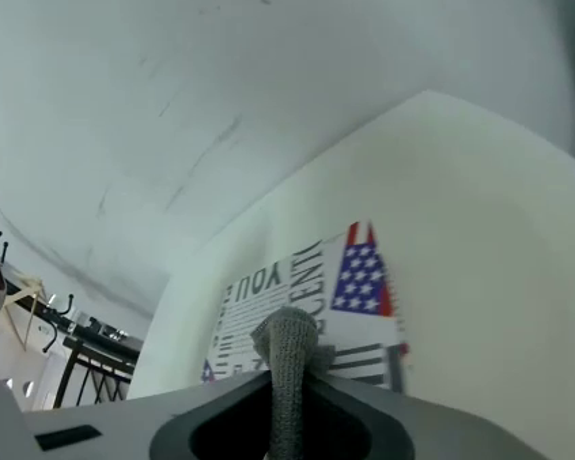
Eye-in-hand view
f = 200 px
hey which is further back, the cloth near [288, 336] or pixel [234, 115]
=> pixel [234, 115]
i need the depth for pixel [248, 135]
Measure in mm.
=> 347 millimeters
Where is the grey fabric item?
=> The grey fabric item is between the black gripper fingers.
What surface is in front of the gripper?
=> A plain white tabletop
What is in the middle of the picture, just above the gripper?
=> It is a printed sheet with text and a stars-and-stripes design.
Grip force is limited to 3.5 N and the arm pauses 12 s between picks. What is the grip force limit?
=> 3.5 N
